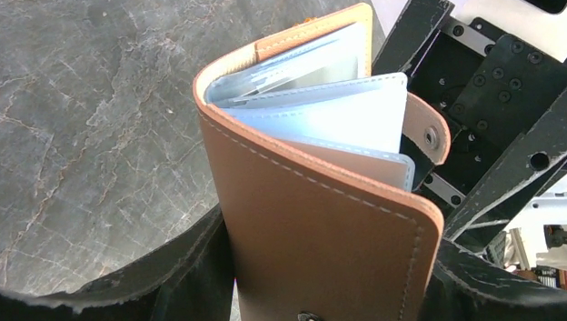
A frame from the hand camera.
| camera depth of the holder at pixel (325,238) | 0.09 metres |
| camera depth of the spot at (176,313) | 0.08 metres |
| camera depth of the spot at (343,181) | 0.08 metres |
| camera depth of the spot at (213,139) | 0.10 metres |
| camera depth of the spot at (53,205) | 0.23 metres |
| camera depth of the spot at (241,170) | 0.09 metres |
